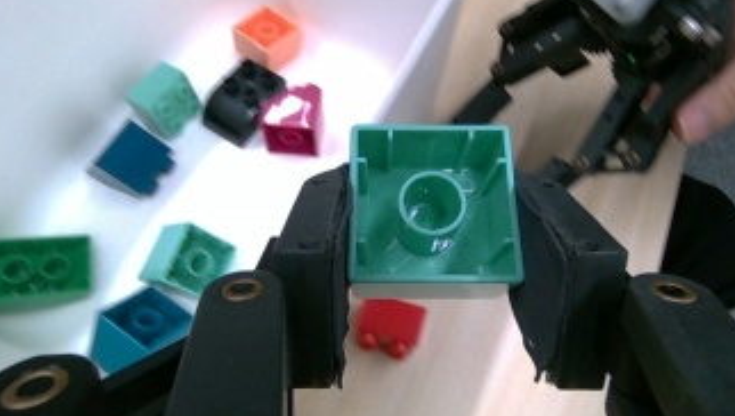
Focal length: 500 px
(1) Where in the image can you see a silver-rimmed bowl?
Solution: I can't see the silver-rimmed bowl here.
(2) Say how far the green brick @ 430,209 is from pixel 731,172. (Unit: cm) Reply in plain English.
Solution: About 124.9 centimetres apart.
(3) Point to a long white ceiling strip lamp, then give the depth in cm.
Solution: I can't answer that: there isn't a long white ceiling strip lamp in the photo.
